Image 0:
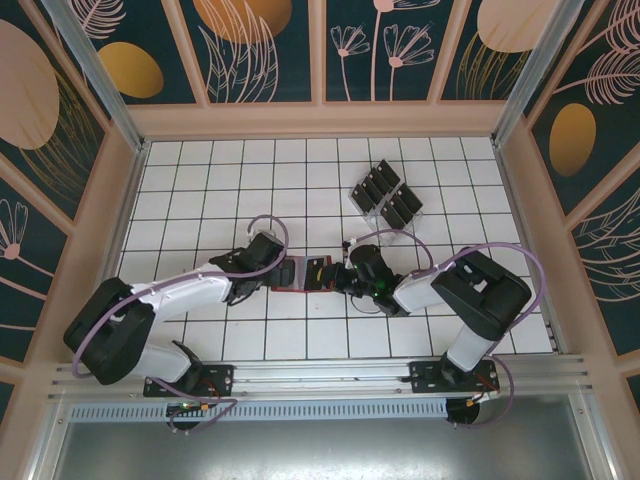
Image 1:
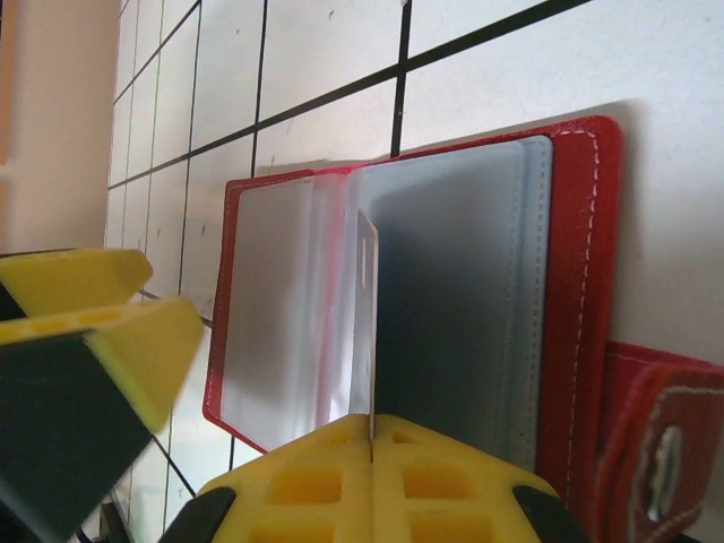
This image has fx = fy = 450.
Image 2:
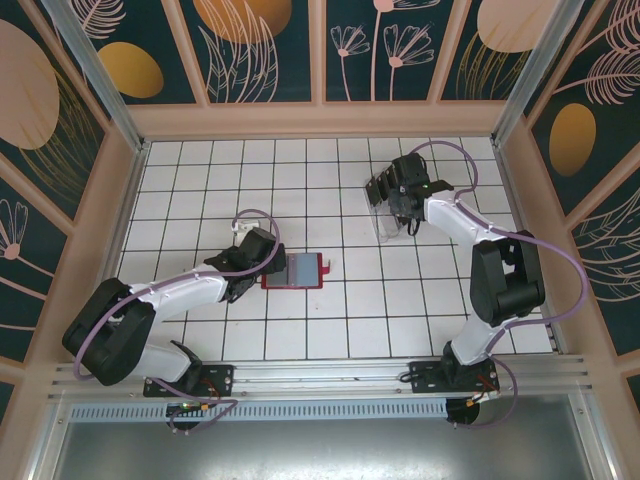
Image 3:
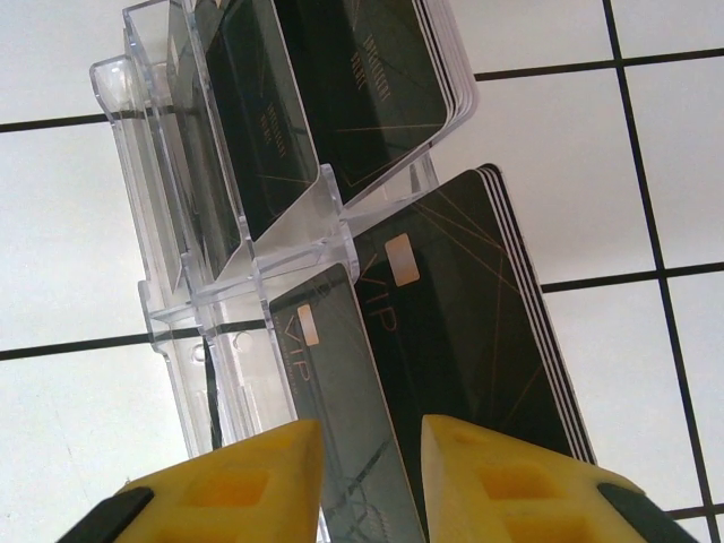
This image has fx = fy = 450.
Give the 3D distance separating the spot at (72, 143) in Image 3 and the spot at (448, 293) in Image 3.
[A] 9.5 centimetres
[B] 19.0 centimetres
B
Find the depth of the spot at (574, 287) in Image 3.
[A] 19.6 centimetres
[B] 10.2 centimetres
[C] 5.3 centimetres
A
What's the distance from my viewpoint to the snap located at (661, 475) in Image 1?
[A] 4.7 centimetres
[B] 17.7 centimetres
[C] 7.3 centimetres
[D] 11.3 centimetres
C
